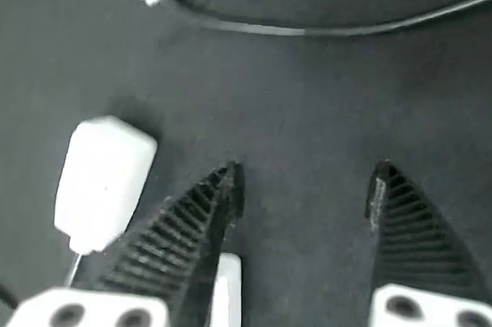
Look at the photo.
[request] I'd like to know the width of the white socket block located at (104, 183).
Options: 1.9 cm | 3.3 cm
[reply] 3.3 cm
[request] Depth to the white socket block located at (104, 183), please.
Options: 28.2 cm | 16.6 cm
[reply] 16.6 cm
